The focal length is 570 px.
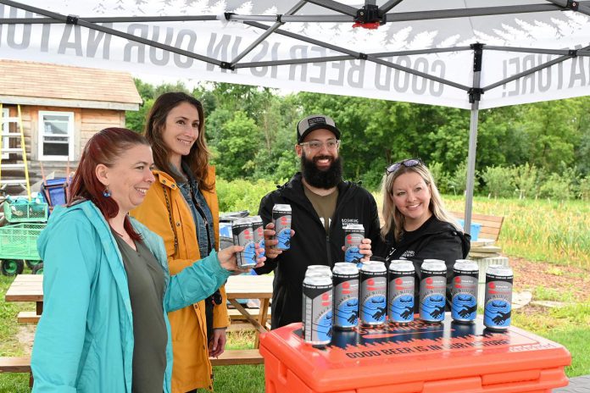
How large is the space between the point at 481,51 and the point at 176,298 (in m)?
3.21

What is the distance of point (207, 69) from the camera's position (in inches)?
148

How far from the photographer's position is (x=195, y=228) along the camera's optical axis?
231 centimetres

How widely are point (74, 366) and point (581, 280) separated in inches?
371

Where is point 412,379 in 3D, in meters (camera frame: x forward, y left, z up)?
(1.61, -0.33, -0.51)

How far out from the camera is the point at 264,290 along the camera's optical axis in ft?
13.7

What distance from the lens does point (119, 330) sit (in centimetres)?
161

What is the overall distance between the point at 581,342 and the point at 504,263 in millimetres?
1300

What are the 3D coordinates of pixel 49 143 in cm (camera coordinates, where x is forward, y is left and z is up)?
(1232, 528, 114)

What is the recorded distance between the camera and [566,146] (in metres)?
21.5

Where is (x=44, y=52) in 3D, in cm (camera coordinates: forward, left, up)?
(327, 143, 82)

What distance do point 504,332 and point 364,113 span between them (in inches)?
779

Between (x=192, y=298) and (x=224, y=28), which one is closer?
(x=192, y=298)

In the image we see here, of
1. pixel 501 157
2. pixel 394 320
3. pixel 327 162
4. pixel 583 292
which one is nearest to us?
pixel 394 320

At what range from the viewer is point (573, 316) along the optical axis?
7.26 metres

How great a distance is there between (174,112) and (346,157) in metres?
19.5

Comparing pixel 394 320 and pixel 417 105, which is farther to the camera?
pixel 417 105

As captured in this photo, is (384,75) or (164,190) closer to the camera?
(164,190)

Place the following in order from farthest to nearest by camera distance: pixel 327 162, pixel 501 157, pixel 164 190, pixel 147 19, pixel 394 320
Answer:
1. pixel 501 157
2. pixel 147 19
3. pixel 327 162
4. pixel 164 190
5. pixel 394 320

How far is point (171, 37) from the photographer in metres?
3.54

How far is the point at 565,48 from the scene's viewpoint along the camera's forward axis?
3828 millimetres

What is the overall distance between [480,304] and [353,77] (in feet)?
12.5

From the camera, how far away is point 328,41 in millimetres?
3885
